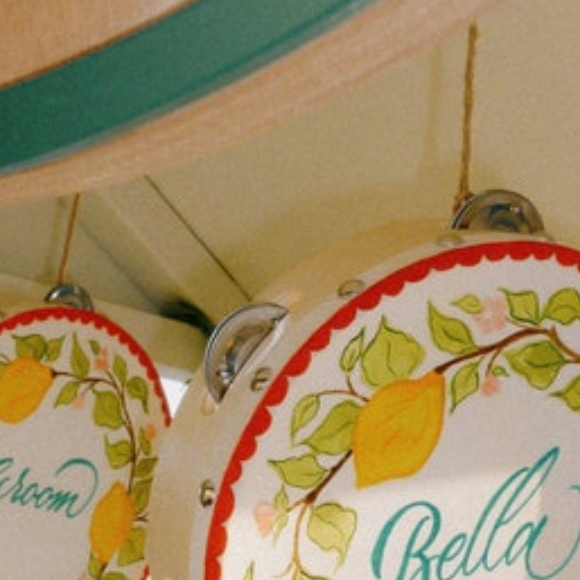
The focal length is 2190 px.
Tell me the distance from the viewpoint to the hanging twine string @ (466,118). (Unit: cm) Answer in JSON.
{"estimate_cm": 94.5}
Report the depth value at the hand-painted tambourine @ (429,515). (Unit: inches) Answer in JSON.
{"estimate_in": 34.6}
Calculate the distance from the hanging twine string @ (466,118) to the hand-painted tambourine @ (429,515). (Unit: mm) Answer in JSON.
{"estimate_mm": 185}
